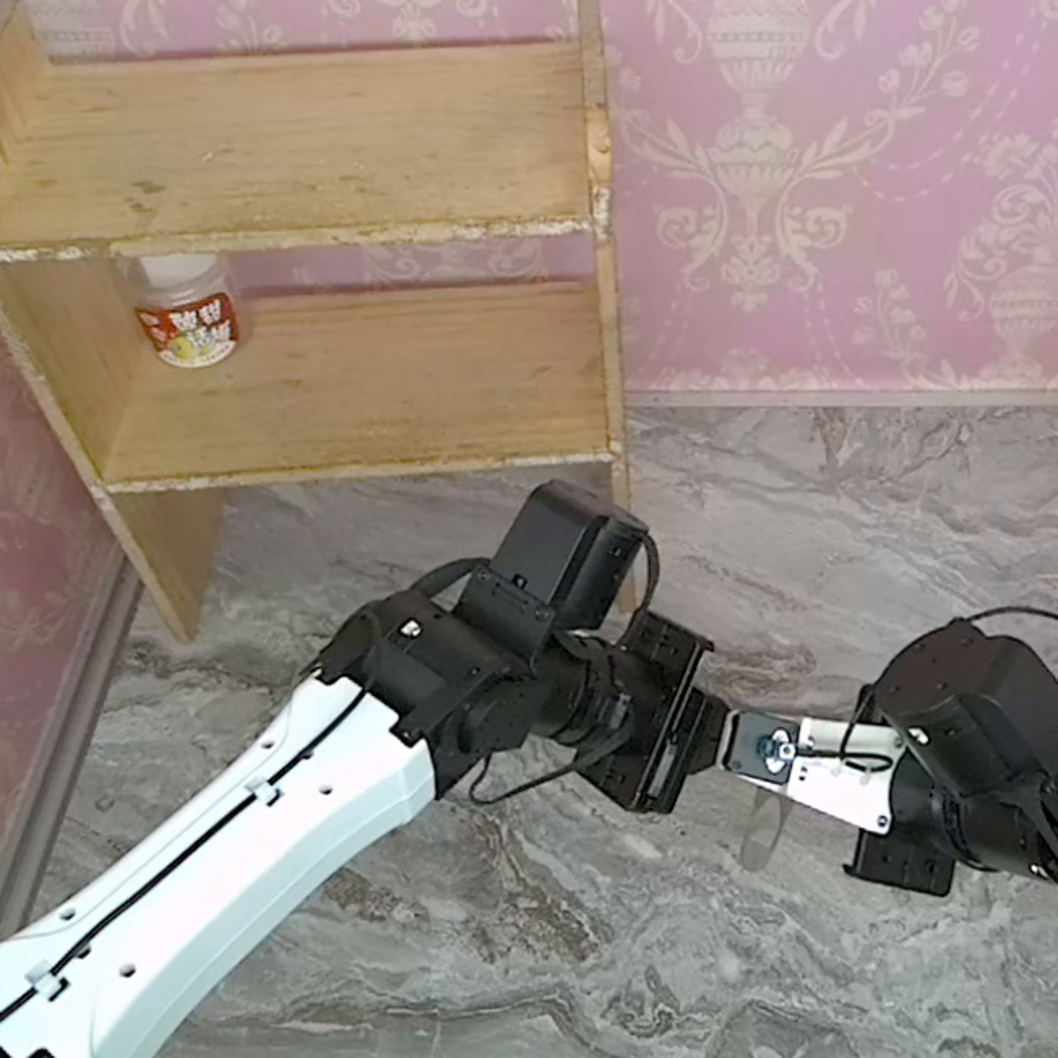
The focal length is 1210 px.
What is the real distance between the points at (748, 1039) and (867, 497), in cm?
51.4
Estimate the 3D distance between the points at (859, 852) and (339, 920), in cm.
46.5
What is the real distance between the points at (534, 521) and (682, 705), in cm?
13.9
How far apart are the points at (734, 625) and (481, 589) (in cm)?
50.3
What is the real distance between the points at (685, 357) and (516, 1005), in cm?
64.6
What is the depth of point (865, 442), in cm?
120.7
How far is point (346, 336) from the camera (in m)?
1.002
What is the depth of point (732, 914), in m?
0.894
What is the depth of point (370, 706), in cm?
50.7
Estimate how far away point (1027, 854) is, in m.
0.531
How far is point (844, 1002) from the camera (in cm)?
85.2
